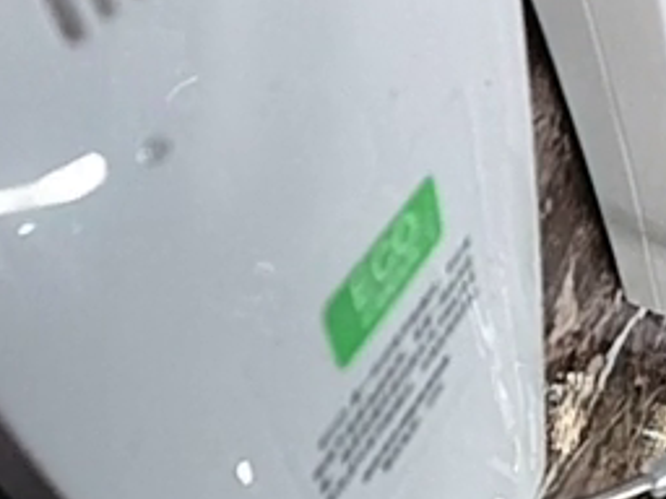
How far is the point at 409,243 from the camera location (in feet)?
0.215

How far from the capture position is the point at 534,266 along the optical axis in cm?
9.0

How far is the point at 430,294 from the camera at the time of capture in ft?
0.231

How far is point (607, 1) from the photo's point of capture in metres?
0.101

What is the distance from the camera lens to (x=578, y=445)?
19.3 cm

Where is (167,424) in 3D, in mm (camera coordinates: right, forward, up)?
(-9, 48, -10)

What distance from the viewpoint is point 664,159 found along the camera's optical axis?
0.415ft

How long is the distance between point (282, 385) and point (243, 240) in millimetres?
12

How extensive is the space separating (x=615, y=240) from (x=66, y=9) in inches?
5.38

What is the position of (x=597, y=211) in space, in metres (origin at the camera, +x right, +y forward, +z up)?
(0.048, 0.159, 0.007)

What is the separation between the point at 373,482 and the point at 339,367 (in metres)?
0.015

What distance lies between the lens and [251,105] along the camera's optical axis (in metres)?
0.047

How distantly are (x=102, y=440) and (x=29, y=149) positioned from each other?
1.6 cm

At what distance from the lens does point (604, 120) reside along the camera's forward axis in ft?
0.406

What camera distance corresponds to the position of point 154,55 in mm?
41

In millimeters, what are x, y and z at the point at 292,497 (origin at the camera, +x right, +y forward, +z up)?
(-3, 62, -18)

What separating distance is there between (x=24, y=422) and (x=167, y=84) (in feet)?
0.058
